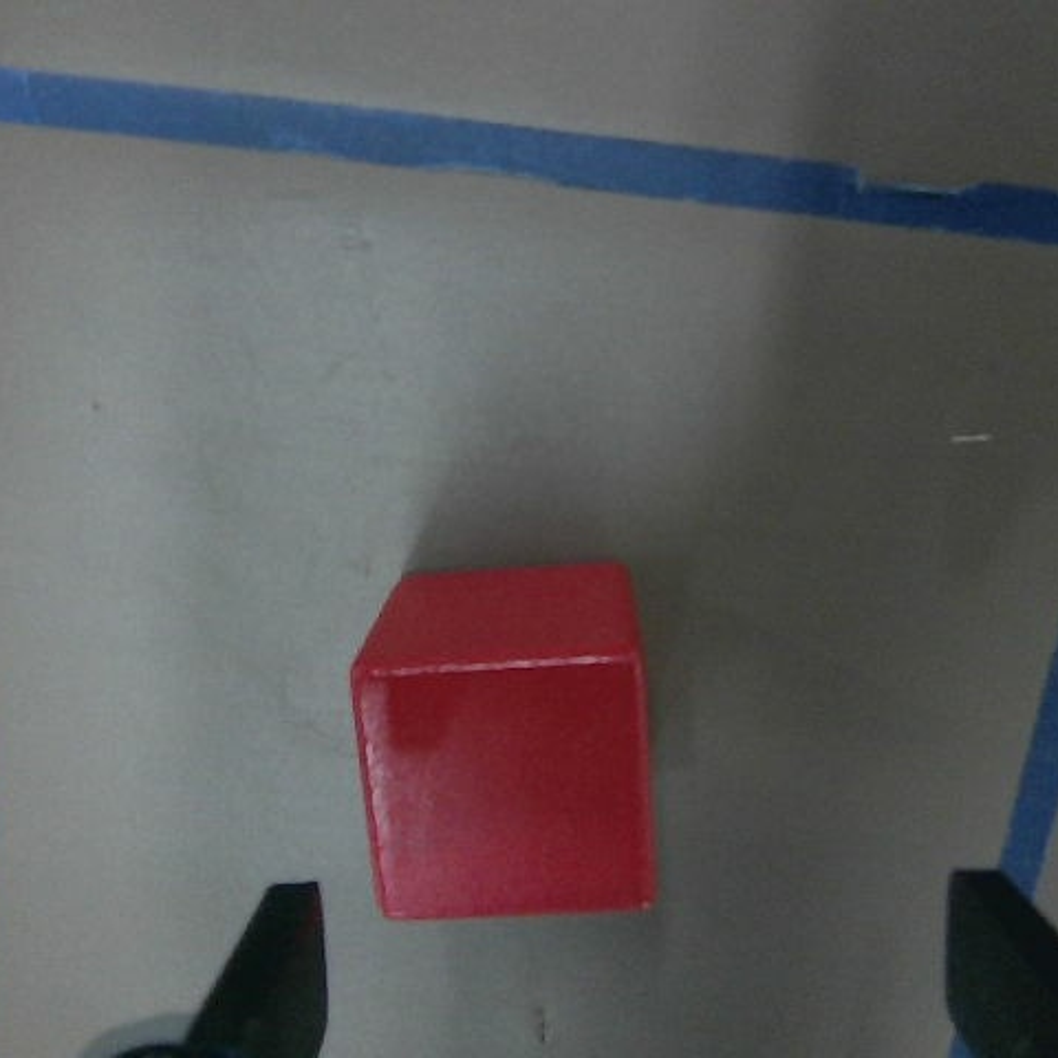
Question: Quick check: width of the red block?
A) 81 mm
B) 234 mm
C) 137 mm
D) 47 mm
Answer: D)

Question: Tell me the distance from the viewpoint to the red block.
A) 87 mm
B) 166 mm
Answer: B)

